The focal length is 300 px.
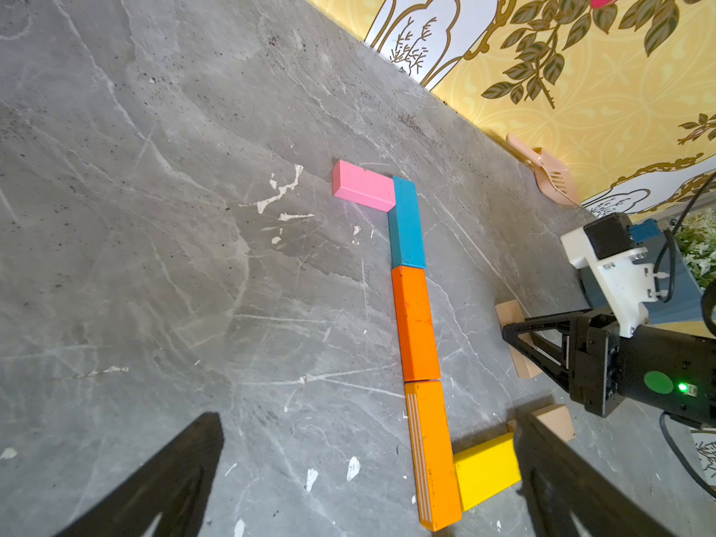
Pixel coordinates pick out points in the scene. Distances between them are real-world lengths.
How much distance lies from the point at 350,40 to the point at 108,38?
0.25 meters

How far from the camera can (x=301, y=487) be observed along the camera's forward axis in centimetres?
18.3

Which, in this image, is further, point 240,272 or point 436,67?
point 436,67

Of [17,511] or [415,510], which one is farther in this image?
[415,510]

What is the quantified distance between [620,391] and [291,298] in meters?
0.26

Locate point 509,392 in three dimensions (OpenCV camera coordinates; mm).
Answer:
(152, 116, 303)

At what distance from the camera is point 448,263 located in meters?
0.32

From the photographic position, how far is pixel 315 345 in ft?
0.70

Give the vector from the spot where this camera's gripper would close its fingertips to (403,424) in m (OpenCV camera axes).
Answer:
(0.033, 0.063, 0.134)

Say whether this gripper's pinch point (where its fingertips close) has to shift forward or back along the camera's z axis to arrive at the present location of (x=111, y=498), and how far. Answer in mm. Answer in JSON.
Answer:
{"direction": "back", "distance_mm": 32}

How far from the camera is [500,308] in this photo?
33.6cm

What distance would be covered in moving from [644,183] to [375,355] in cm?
68.2

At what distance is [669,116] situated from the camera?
456 mm

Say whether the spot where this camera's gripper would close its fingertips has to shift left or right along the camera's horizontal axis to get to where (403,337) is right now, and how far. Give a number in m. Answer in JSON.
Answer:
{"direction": "right", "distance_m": 0.036}

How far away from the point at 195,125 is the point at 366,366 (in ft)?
0.69

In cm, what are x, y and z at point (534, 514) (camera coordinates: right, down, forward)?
(4.9, 6.4, 8.4)

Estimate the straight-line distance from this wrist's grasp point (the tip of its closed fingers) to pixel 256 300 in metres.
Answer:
0.13

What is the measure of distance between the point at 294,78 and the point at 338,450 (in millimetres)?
300

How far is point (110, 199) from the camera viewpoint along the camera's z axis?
0.582 feet

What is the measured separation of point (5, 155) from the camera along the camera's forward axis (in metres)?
0.16

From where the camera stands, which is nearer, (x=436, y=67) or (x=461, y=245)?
(x=461, y=245)

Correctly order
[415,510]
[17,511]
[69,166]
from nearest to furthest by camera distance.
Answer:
[17,511] → [69,166] → [415,510]

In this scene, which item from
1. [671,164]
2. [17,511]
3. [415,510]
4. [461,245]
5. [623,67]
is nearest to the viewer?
[17,511]

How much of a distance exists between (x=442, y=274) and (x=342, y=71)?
0.24 m

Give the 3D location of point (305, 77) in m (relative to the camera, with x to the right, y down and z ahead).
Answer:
(-0.052, -0.179, 0.296)

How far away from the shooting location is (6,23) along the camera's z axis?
177mm

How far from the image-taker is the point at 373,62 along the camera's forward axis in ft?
1.21
